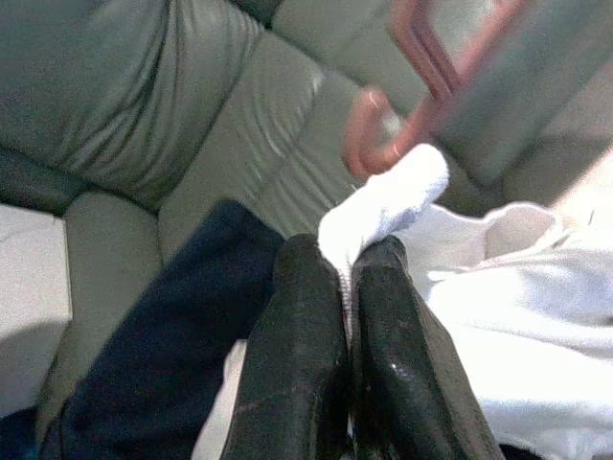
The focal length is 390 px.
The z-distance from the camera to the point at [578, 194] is 75.1cm.
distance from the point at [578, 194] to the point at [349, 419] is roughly 86.4cm
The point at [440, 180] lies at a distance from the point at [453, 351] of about 4.4cm.
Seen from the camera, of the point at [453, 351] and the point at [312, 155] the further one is the point at [312, 155].
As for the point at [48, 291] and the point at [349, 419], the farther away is the point at [48, 291].
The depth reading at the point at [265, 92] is 73.9cm.
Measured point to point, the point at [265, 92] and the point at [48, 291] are 59.4cm apart.
